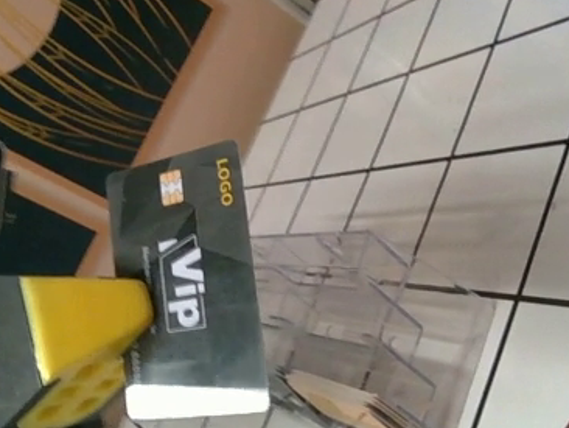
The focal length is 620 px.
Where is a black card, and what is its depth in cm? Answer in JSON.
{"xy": [198, 280], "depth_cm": 19.5}
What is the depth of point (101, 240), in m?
0.780
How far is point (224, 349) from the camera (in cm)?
18.9
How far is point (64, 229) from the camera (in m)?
0.758
